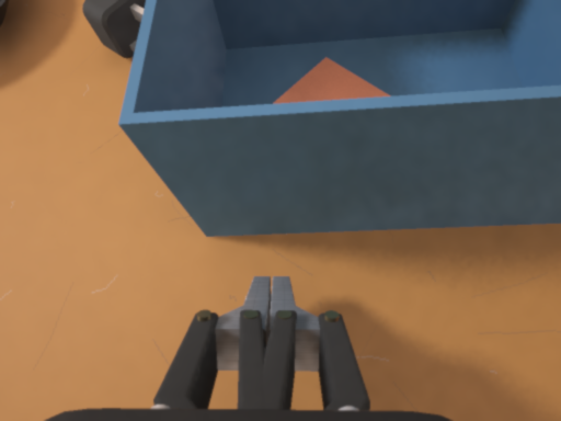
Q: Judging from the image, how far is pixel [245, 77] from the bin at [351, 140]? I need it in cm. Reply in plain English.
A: Approximately 13.5 centimeters.
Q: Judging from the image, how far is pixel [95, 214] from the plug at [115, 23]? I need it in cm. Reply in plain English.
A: Approximately 11.8 centimeters.
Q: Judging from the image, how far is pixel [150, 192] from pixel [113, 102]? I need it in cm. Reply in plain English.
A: Approximately 7.4 centimeters.
